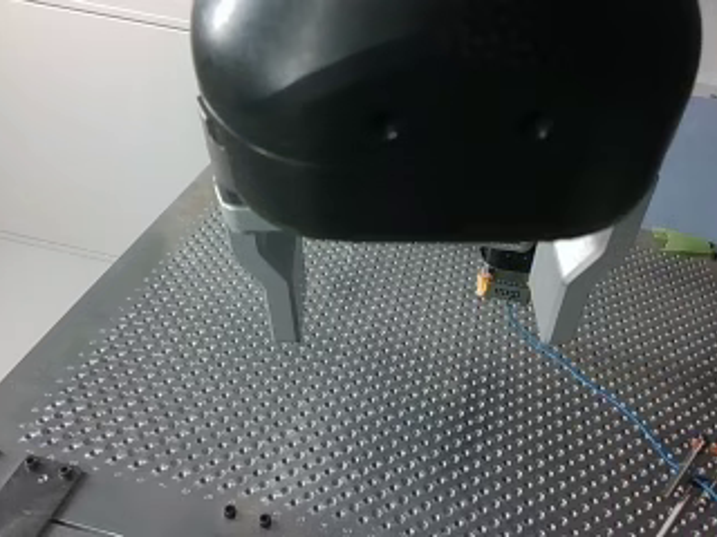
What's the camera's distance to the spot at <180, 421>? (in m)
0.634
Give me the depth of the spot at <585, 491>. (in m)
0.621
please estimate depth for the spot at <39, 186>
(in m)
1.898
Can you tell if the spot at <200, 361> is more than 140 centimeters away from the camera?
no
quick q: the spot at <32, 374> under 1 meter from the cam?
yes
